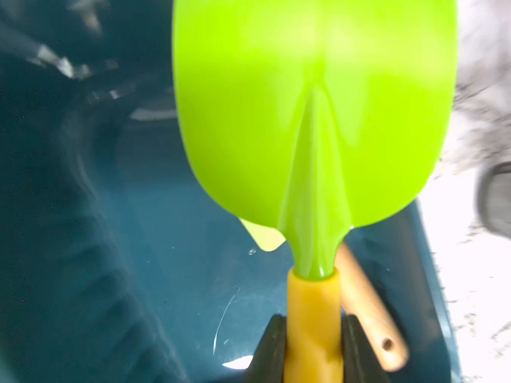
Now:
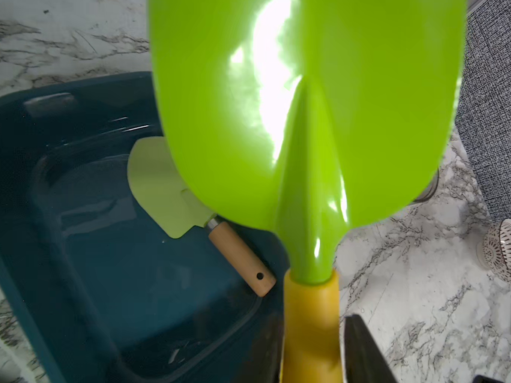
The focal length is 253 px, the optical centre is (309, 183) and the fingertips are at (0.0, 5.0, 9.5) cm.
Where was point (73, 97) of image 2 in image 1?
[104, 1]
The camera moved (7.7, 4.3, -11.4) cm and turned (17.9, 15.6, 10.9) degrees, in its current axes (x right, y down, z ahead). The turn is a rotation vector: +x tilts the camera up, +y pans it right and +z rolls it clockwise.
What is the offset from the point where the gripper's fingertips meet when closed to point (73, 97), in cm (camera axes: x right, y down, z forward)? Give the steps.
In image 1: (104, 1)
Lens distortion: small
Without the rotation = (104, 1) rotated by (-17.9, -15.6, -10.9) degrees = (-26, 117)
Parallax in x = -26 − 73 = -99 px
Pixels from centre = -26 − 309 = -335 px
Depth = (focal length × move right − pixels from centre × move ahead) ÷ parallax = (253 × 7.7 − (-335) × (-11.4)) ÷ (-99) = (1948.1 − 3819) ÷ (-99) = -1870.9 ÷ (-99) = 18.9 cm
Right of the camera ≈ -17.7 cm
Down from the camera ≈ -6.0 cm
From the fingertips = (right, down, depth) − fingertips = (-17.7, -6.0, 18.9) − (0.0, 5.0, 9.5) = (-17.7, -11.0, 9.4) cm
If I closed now, would that point be between the fingertips? no
